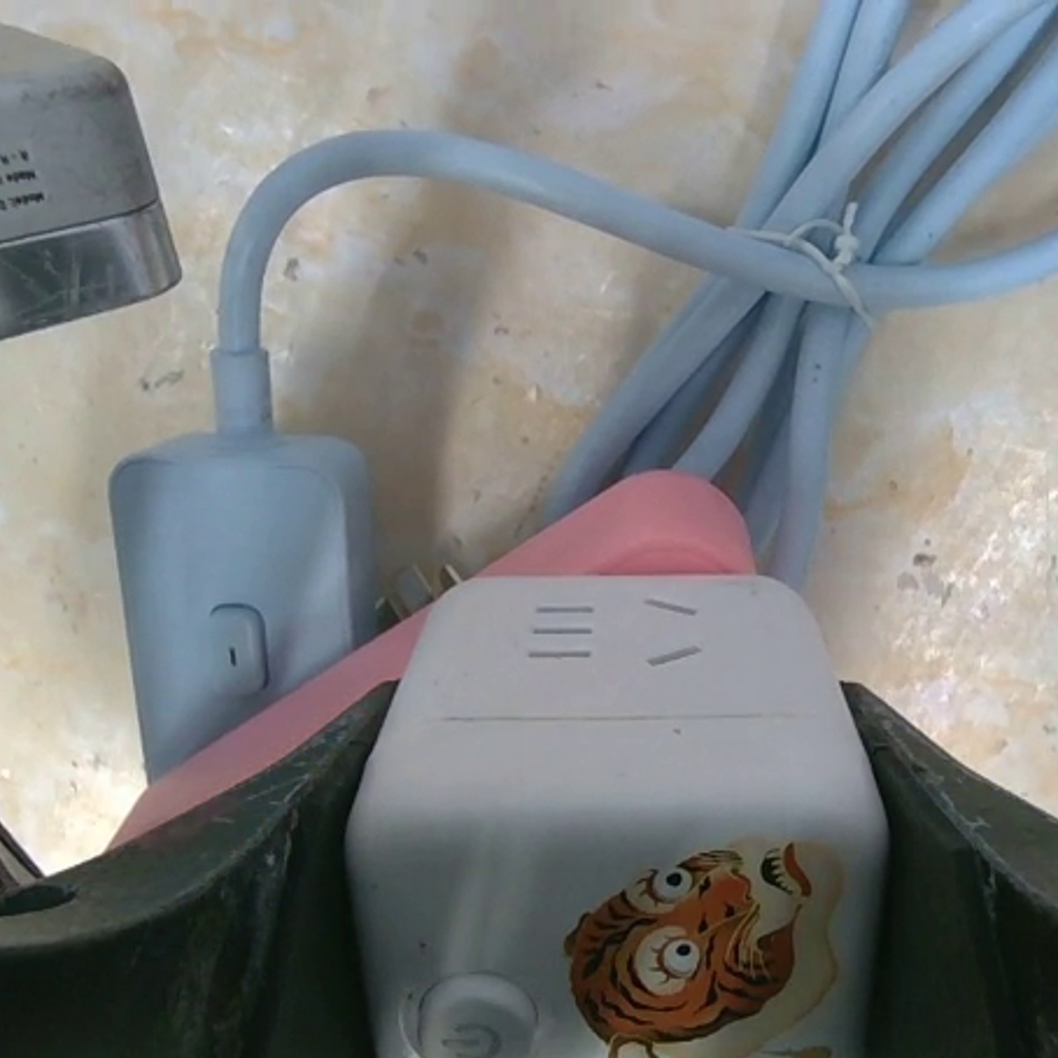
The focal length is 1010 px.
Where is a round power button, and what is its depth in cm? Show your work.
Location: (478, 1014)
Opposite edges: (418, 1025), (537, 1025)
Span in pixels = 537 - 418 = 119 px
Physical span ≈ 1.3 cm
Distance from the camera = focal length × physical span / span in pixels = 1010 × 1.3 / 119 = 11.0 cm
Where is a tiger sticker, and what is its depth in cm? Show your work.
Location: (700, 954)
Opposite edges: (572, 992), (827, 928)
Span in pixels = √((827 - 572)² + (992 - 928)²) = 263 px
Physical span ≈ 2.7 cm
Distance from the camera = focal length × physical span / span in pixels = 1010 × 2.7 / 263 = 10.4 cm
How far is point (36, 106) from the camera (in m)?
0.095
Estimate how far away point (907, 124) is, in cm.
18.0
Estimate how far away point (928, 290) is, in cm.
17.4
